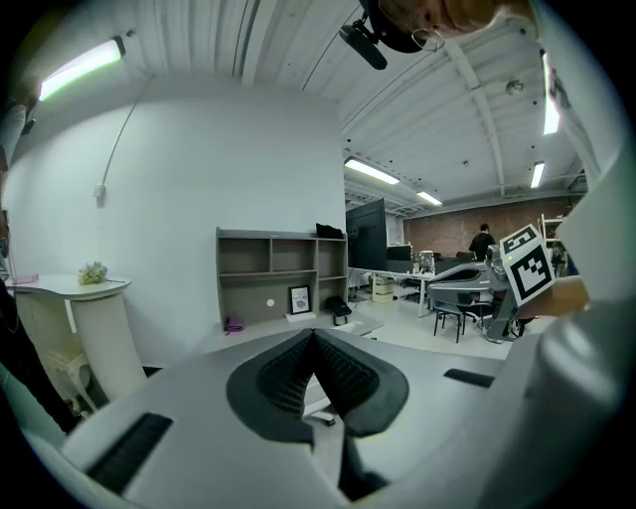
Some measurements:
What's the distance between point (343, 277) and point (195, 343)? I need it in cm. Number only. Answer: 116.9
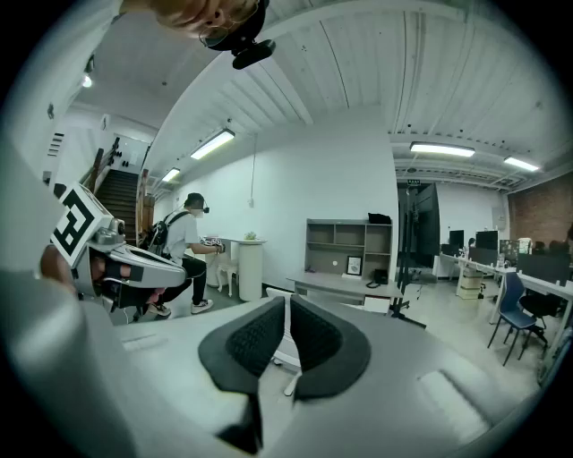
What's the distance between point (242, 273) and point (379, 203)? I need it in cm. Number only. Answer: 170.9
